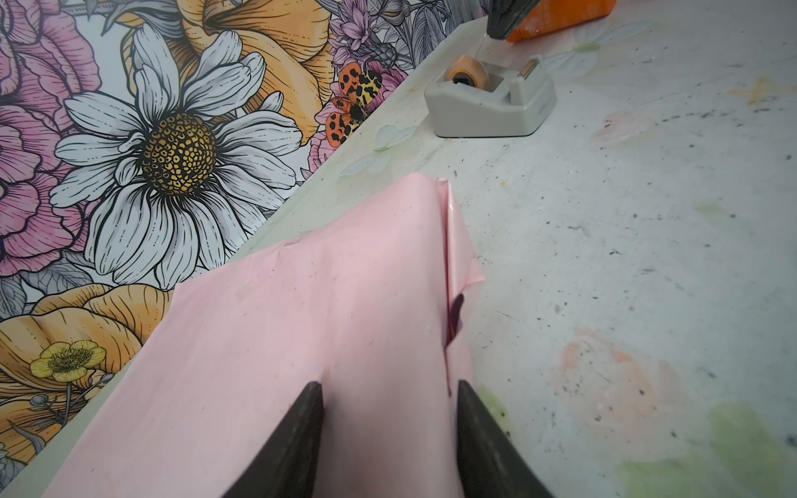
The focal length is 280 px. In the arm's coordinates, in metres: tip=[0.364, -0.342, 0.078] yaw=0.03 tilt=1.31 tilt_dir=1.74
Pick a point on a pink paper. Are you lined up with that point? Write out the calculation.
Pink paper: pixel (330, 308)
Where the gripper would land if lowered vertically: (386, 401)
Offset right in the picture: about -0.018 m
Offset up in the picture: about 0.032 m
Picture right, in the arm's axes = (cos(yaw), sin(yaw)) = (cos(0.03), sin(0.03)) = (1.000, 0.030)
Picture up, in the arm's axes = (-sin(yaw), cos(yaw)) = (-0.030, 1.000)
Move = offset right * picture right + offset up * picture up = -0.018 * (1.000, 0.030) + 0.032 * (-0.030, 1.000) = (-0.019, 0.031) m
Goal = tip + move = (0.364, -0.342) + (-0.019, 0.031) = (0.345, -0.311) m
Length of the move = sqrt((-0.019)^2 + 0.031^2) = 0.036 m
Lined up (within 0.02 m)? 0.036 >= 0.02, so no
